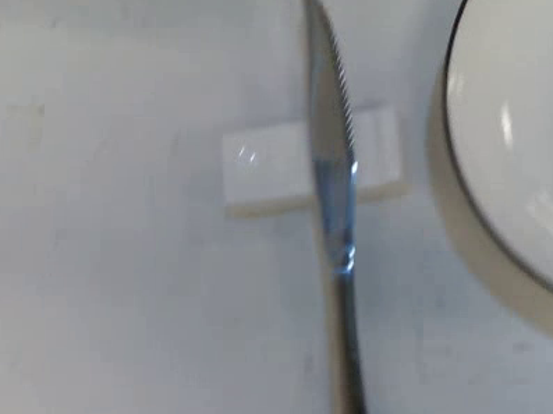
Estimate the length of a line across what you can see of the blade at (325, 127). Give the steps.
True size ≈ 1.7 cm
Opposite edges: (310, 129), (351, 125)
Size in pixels = √((351 - 310)² + (129 - 125)²) = 41 px
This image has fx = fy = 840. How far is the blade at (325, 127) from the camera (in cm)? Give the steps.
Distance from the camera = focal length · true size / size in pixels = 840 · 1.7 / 41 = 34.8 cm
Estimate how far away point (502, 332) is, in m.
0.32
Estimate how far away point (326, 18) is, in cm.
35.7
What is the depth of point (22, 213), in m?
0.39
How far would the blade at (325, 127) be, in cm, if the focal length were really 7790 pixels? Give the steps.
Distance from the camera = focal length · true size / size in pixels = 7790 · 1.7 / 41 = 323.0 cm
